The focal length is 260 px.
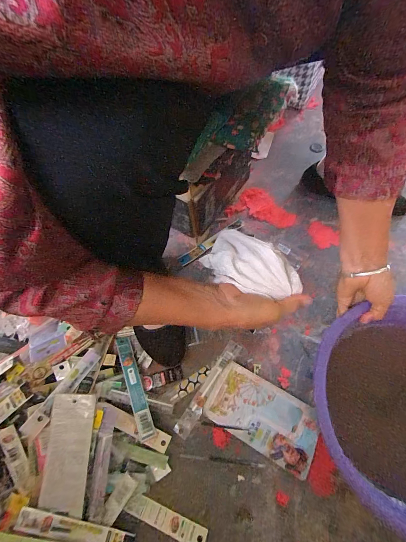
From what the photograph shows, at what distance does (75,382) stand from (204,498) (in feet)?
0.873

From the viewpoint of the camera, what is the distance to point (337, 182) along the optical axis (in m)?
0.305

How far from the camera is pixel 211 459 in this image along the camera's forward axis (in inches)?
15.86

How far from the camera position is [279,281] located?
0.991 feet

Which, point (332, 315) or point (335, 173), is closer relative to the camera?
point (335, 173)

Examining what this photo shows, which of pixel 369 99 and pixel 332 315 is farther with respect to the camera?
pixel 332 315

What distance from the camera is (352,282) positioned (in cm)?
35.8

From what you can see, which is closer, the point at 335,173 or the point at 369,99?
the point at 369,99

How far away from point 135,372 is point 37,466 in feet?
0.608

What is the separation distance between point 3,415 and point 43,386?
61mm

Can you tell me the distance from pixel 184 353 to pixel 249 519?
25.4 cm

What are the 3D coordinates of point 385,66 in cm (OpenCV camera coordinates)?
(15.4, -17.2, 21.6)

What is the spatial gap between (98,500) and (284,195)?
0.668 m

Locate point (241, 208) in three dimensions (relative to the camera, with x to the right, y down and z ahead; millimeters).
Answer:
(90, -147, 604)

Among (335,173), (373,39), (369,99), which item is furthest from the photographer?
(335,173)

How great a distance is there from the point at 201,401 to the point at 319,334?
244 millimetres

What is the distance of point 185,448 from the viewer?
41.1 cm

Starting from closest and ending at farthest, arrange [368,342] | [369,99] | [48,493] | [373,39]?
[373,39], [369,99], [48,493], [368,342]

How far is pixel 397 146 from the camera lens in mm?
258

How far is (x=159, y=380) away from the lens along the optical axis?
17.91 inches

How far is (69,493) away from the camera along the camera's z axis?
36.3 centimetres

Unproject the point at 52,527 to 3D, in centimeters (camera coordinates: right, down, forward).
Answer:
(-20.6, 35.1, 35.1)

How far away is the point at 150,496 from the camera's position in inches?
15.14
